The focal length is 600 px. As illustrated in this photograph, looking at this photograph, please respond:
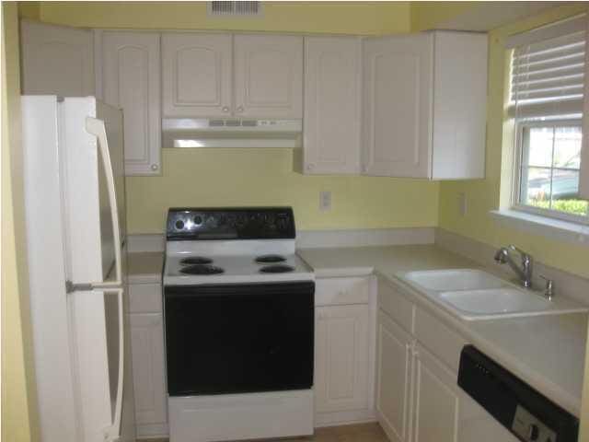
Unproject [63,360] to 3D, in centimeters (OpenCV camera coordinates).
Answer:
(-72, 44, 188)

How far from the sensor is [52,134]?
70.7 inches

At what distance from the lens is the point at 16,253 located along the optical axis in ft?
5.52

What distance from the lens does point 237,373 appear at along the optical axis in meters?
2.98

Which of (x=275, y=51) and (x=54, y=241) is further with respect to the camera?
(x=275, y=51)

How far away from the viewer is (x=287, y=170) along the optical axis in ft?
11.9

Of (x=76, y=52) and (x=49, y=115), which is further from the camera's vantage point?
(x=76, y=52)

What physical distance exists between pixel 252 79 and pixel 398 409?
1.84m

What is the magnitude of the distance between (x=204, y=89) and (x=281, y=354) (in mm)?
1433

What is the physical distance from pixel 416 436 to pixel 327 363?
0.66 m

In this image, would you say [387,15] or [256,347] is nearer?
[256,347]

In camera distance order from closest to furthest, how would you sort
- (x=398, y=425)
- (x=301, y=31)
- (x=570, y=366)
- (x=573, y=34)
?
(x=570, y=366)
(x=573, y=34)
(x=398, y=425)
(x=301, y=31)

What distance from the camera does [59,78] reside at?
303cm

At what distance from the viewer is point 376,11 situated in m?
3.48

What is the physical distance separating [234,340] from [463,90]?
67.5 inches

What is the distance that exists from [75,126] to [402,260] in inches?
78.7

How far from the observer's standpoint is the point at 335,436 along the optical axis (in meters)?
3.18

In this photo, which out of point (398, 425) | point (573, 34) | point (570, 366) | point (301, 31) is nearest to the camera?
point (570, 366)

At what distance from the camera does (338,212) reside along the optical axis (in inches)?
146

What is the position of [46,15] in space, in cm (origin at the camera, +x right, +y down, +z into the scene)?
(-134, -111, 325)

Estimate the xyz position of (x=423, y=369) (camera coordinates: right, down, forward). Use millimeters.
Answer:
(545, 626, 2533)

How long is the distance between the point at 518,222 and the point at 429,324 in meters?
0.74

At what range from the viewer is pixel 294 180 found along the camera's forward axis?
3633 millimetres
